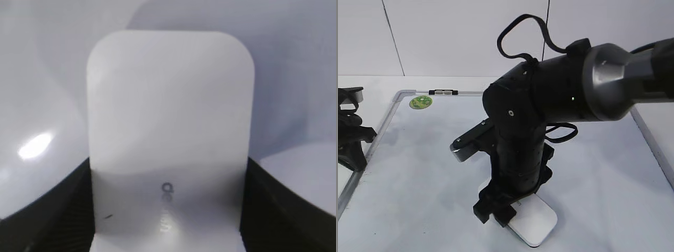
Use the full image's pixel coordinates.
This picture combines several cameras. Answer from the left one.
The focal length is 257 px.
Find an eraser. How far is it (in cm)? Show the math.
Location: (168, 131)
Edge pixels: (89, 141), (248, 141)
Apparent size = 248 - 89 = 159 px
Physical size ≈ 6.1 cm
Distance from the camera = focal length · physical size / apparent size = 257 · 6.1 / 159 = 9.9 cm
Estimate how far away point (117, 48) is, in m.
0.092
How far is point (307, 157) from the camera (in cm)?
15.4
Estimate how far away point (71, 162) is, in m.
0.156
